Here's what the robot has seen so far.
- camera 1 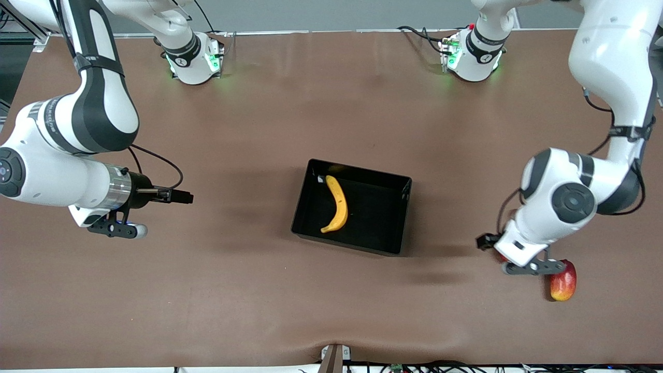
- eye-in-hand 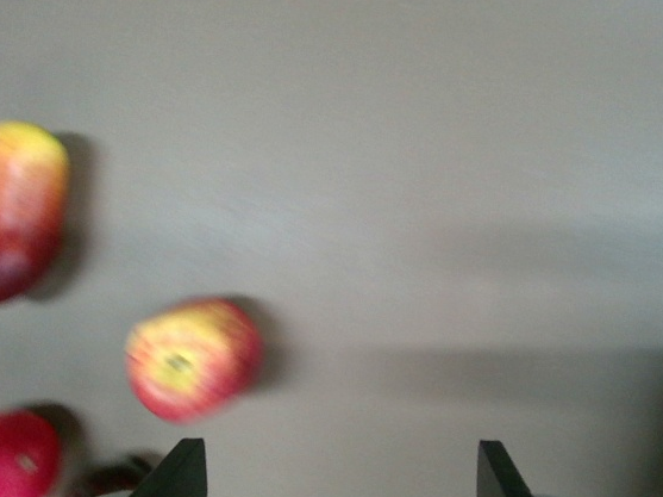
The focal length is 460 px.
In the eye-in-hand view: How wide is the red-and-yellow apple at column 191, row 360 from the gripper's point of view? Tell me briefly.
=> That'd be about 75mm.
